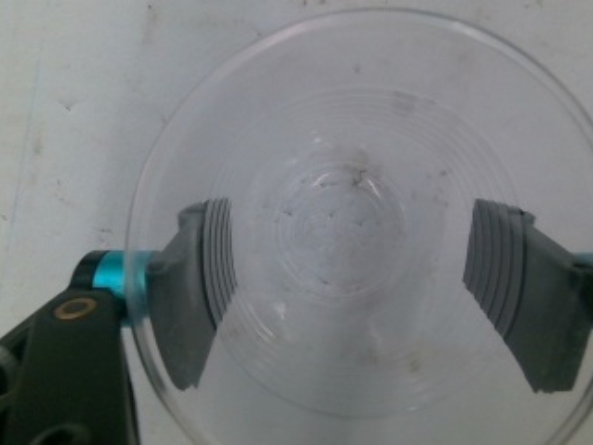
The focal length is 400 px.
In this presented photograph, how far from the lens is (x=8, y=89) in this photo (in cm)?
15.4

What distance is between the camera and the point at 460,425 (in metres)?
0.146

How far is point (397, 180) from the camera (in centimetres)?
14.6

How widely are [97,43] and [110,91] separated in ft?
0.061

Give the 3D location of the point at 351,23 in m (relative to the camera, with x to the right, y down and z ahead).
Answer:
(0.019, -0.069, 0.138)

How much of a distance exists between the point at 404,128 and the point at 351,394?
0.097 m

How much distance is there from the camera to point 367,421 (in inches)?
5.53

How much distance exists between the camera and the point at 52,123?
0.504 feet

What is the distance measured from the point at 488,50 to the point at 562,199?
58 mm

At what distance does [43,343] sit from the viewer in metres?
0.063

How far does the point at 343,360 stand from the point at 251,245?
0.055 metres

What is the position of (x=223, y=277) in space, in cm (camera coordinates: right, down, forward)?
(-2.5, 1.9, 14.0)

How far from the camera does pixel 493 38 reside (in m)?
0.137

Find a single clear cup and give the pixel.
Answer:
(380, 223)

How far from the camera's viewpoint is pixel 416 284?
14.7 centimetres
